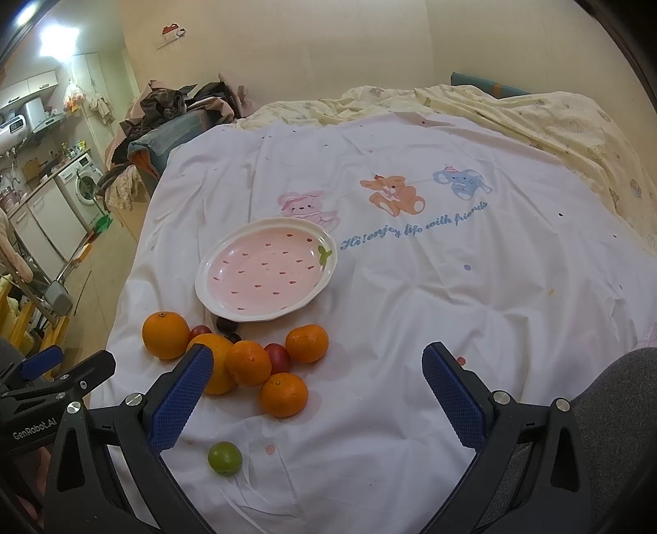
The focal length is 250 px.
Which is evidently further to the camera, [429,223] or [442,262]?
[429,223]

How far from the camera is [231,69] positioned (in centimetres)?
111.7

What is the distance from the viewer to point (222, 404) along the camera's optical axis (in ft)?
0.710

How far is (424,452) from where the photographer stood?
0.160 m

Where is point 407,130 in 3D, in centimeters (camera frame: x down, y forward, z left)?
(-44.6, 66.5, -27.4)

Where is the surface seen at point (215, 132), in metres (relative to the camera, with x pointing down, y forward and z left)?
(-0.468, 0.701, 0.344)

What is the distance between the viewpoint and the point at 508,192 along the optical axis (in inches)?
14.43

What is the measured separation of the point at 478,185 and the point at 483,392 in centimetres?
47.8

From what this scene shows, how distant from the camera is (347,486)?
0.478 feet

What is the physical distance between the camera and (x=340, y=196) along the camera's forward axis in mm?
448

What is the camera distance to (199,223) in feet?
1.470

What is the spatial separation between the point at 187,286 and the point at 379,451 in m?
0.323

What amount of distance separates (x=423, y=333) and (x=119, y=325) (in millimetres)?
413

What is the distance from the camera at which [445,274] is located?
29.7 centimetres

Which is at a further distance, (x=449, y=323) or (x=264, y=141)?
(x=264, y=141)

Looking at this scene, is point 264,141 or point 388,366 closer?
point 388,366

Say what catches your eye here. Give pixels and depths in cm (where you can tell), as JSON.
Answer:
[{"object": "cream quilt", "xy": [554, 119]}, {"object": "green fruit", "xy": [225, 459], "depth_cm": 16.0}, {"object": "empty pink strawberry-pattern plate", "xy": [267, 269], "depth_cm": 36.2}]

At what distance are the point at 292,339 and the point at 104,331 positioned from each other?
1354 millimetres
